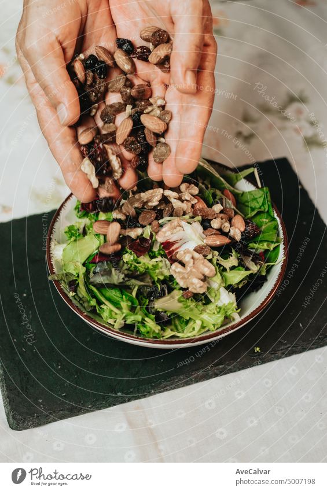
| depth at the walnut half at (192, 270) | 61 centimetres |
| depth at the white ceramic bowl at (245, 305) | 63 centimetres |
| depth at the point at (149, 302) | 62 centimetres |
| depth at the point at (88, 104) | 67 centimetres |
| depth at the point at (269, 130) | 81 centimetres |
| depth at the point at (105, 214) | 66 centimetres |
